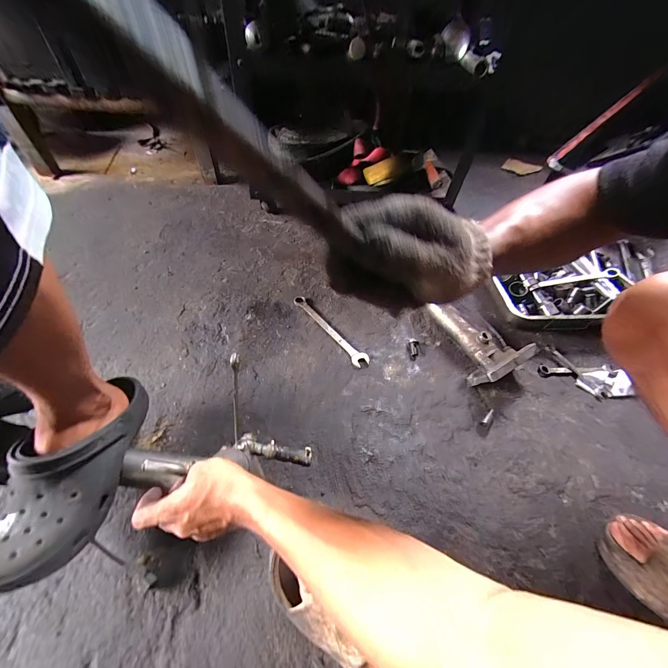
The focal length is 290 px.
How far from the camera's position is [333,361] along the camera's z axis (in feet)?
2.094

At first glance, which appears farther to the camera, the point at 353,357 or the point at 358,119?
the point at 358,119

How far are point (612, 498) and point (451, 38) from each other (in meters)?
1.014

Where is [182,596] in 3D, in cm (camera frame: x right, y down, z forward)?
(-20.7, 35.9, 39.9)

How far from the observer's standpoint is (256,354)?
2.088 ft

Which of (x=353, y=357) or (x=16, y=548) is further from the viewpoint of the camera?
(x=353, y=357)

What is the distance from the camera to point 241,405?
0.564 m

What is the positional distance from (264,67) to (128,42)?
13.60 inches

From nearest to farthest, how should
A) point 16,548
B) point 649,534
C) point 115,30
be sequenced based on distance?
1. point 16,548
2. point 649,534
3. point 115,30

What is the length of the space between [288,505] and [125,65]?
1.096 m

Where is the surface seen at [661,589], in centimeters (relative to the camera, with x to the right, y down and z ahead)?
(44.4, 34.7, 39.5)

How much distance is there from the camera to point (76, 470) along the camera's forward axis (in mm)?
366

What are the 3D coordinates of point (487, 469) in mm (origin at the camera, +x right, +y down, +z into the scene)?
(278, 244, 526)

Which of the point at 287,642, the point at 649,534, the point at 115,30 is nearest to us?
the point at 287,642

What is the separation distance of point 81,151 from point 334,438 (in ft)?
5.677

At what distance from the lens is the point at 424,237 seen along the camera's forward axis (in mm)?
182

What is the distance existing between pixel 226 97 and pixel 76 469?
91.8 centimetres

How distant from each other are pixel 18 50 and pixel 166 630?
126.7cm

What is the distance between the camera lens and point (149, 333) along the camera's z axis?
0.660m

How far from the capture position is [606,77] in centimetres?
111.8

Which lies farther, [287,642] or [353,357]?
[353,357]

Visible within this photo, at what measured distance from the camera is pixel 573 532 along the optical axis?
1.558ft

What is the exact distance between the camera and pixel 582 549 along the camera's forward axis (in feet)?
1.512
